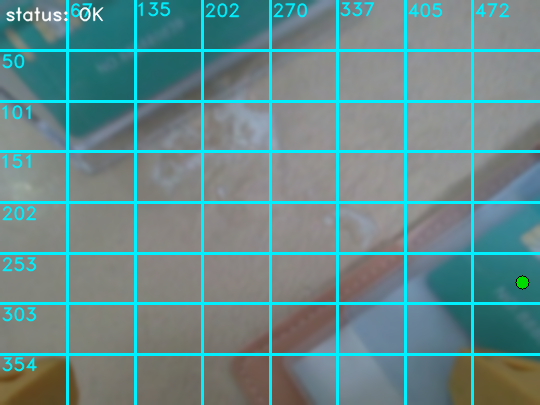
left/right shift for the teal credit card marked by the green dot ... Right 6.4 cm.
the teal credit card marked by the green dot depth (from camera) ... 9.1 cm.
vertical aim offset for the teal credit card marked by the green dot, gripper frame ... Up 2.1 cm.
